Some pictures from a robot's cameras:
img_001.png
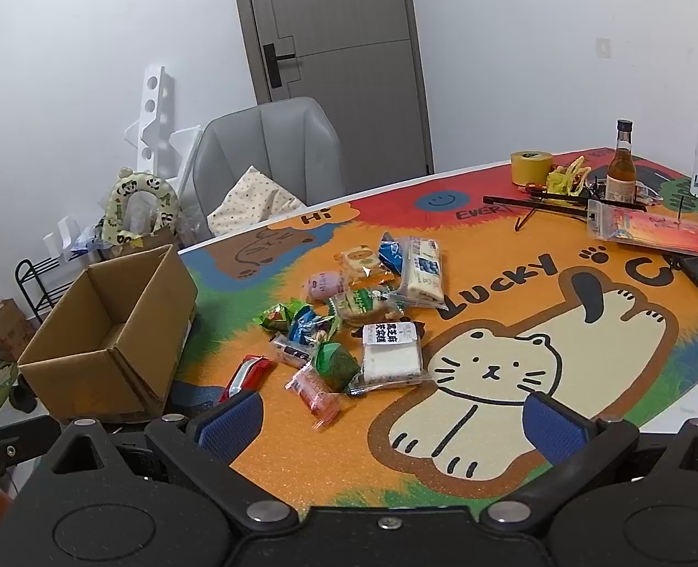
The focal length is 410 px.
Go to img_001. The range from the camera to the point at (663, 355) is 30.6 cm.
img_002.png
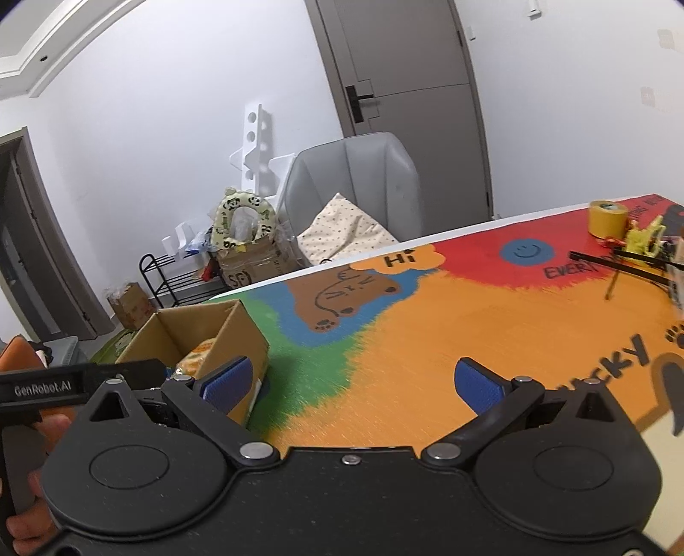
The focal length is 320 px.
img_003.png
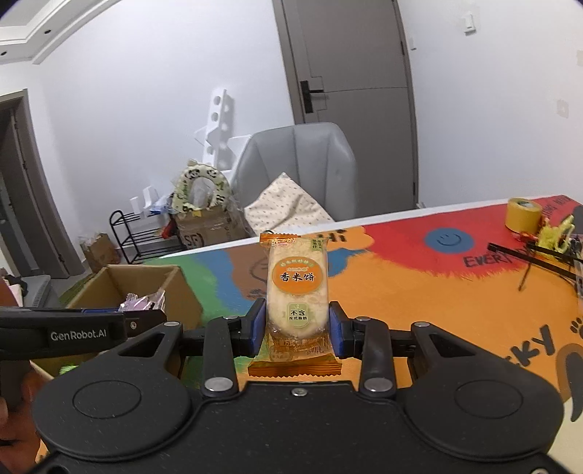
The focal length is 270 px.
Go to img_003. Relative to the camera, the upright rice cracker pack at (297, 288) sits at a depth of 14.4 cm.
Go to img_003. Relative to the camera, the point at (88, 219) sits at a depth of 208.8 cm.
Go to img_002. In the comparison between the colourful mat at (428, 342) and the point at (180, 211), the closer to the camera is the colourful mat at (428, 342).
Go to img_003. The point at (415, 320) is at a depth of 30.7 cm.
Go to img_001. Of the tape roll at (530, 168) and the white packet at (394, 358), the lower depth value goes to the white packet.
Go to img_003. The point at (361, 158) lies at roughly 189.8 cm from the camera.
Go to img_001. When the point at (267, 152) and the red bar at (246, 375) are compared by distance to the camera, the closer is the red bar at (246, 375).
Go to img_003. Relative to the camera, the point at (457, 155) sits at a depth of 127.2 cm.
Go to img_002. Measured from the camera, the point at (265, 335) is 46.8 cm away.
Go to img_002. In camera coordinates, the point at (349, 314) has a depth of 45.8 cm.
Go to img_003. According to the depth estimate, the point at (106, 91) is 155.0 cm from the camera.
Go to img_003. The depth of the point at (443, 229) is 47.4 cm.
